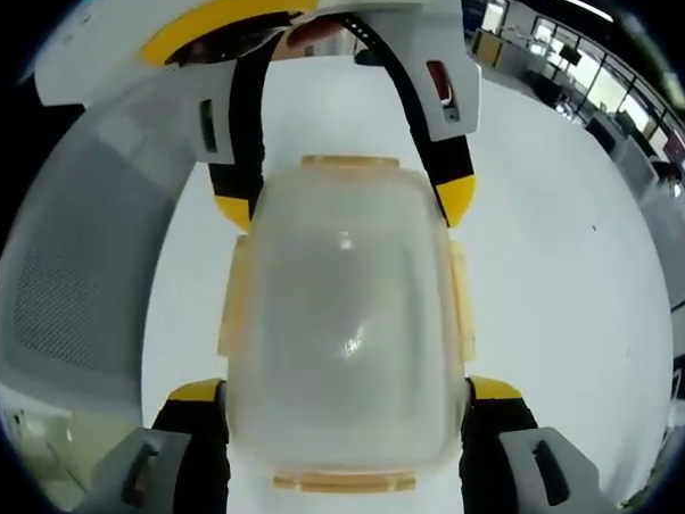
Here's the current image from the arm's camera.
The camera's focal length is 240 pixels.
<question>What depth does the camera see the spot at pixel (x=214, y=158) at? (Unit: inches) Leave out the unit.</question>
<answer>3.4</answer>
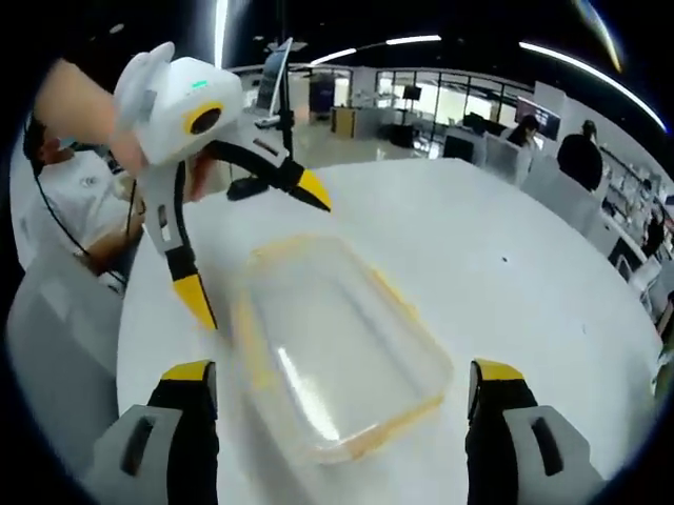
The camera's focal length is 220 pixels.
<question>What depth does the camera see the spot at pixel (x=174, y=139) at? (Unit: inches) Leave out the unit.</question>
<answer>3.5</answer>
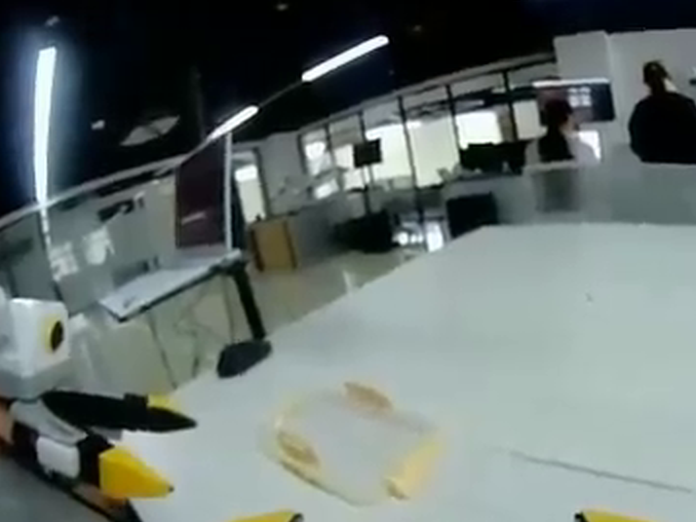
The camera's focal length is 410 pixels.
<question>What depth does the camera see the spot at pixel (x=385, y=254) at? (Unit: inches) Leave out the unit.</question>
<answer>189.9</answer>
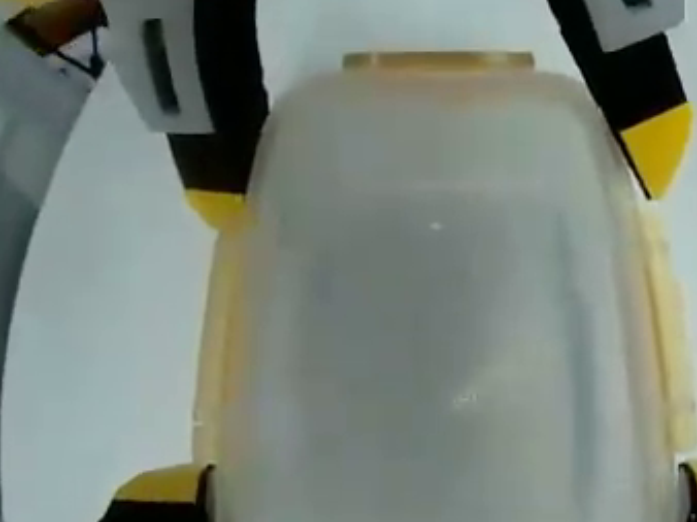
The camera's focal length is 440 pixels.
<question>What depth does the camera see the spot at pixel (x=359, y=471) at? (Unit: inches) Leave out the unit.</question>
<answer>4.9</answer>
